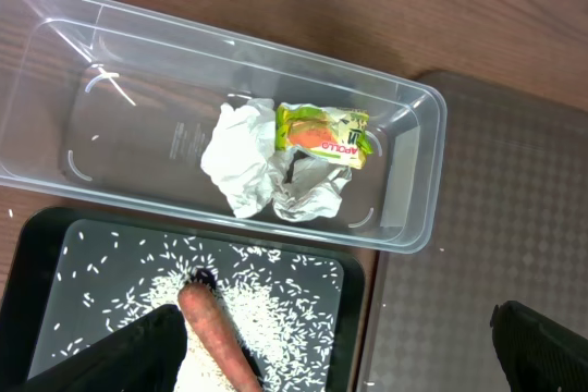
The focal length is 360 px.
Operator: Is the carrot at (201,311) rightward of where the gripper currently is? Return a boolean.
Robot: false
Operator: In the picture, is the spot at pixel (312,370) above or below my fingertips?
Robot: The spot at pixel (312,370) appears below the fingertips in the picture.
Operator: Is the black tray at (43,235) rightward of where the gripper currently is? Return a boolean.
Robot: false
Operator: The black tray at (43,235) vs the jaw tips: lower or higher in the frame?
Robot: In the frame, the black tray at (43,235) appears higher than the jaw tips.
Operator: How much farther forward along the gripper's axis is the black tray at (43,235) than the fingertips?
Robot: Approx. 17.2 centimeters.
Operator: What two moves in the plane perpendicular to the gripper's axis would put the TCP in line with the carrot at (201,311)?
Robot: The gripper should go 11.1 centimeters left and 14.2 centimeters down.
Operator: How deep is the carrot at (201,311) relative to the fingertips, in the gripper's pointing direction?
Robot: 14.9 centimeters from the fingertips.
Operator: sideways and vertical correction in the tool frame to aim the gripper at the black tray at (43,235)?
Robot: Go 24.1 centimeters left and 8.3 centimeters down.
